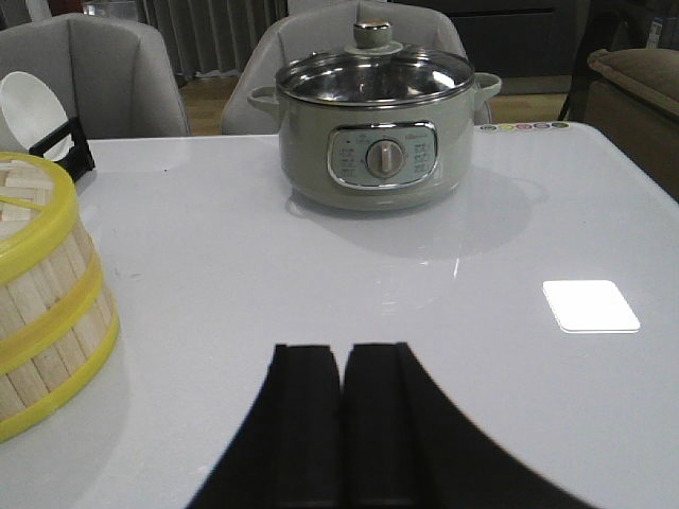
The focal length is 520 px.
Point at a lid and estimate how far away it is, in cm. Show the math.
Position in the image: (326, 76)
Opposite edges: (297, 60), (473, 68)
Apparent size = √((473 - 297)² + (68 - 60)²) = 176 px
Real size ≈ 22.0 cm
Distance = focal length × real size / apparent size = 520 × 22.0 / 176 = 65.0 cm
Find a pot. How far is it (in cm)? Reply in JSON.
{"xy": [373, 116], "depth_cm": 53.5}
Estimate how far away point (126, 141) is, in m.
0.859
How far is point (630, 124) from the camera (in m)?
1.346
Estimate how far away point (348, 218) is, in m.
0.617
